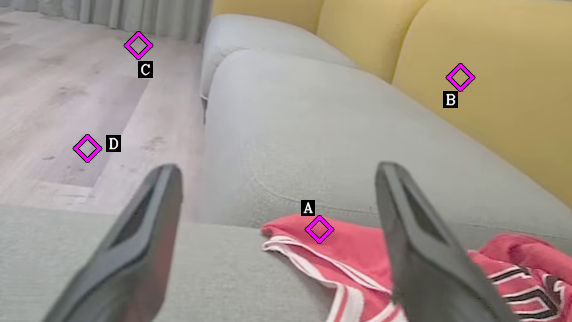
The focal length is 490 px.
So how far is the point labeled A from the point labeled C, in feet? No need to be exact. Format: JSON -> {"answer_ft": 9}
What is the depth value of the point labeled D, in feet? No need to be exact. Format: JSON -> {"answer_ft": 5}
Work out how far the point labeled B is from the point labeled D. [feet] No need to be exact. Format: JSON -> {"answer_ft": 3}
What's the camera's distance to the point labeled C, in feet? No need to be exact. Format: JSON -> {"answer_ft": 10}
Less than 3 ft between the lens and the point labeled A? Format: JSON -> {"answer": true}
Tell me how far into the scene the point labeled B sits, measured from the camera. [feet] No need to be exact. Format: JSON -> {"answer_ft": 4}
